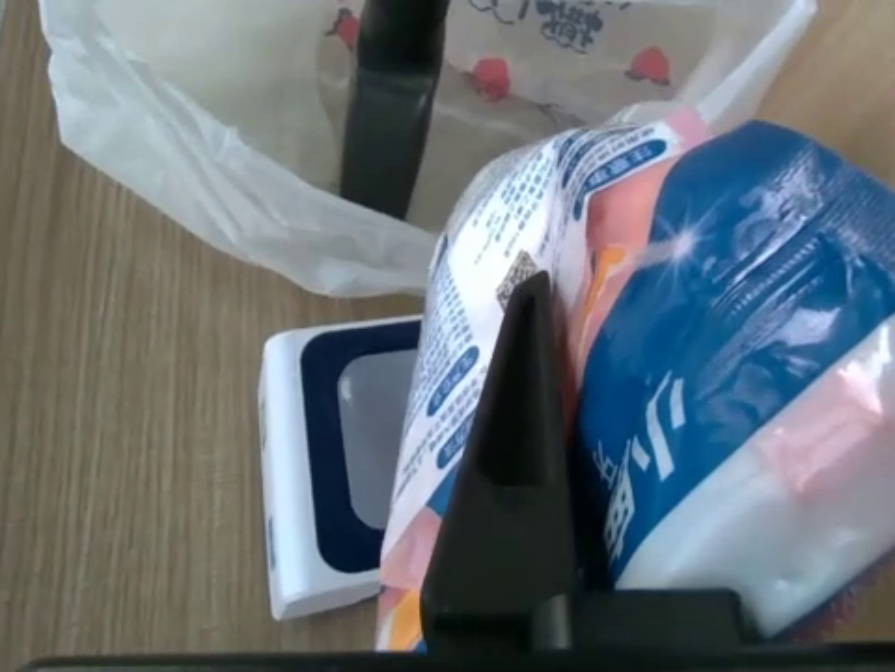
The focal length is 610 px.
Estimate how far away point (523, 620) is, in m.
0.064
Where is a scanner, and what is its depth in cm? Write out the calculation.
Position in the image: (345, 465)
Opposite edges: (310, 615), (342, 325)
Size in pixels = √((342 − 310)² + (615 − 325)²) = 292 px
True size ≈ 9.9 cm
Distance from the camera = focal length × true size ÷ size in pixels = 610 × 9.9 ÷ 292 = 20.7 cm
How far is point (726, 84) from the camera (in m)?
0.299
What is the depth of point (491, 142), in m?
0.368
